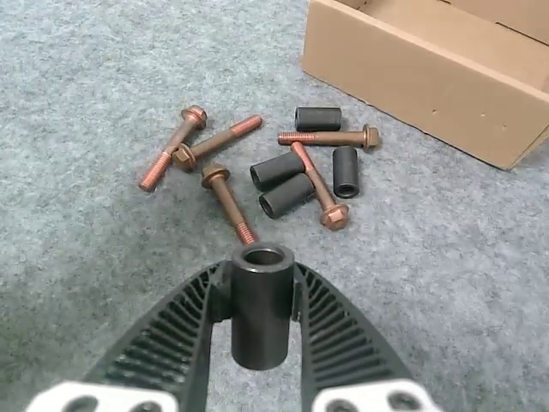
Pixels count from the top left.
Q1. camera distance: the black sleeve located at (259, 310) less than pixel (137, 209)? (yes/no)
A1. yes

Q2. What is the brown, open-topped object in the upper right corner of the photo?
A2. It is a cardboard box.

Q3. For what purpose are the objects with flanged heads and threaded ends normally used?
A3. Fastening parts together

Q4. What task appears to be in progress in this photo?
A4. Picking up and sorting hardware parts

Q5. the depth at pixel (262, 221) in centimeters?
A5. The depth is 26.2 cm.

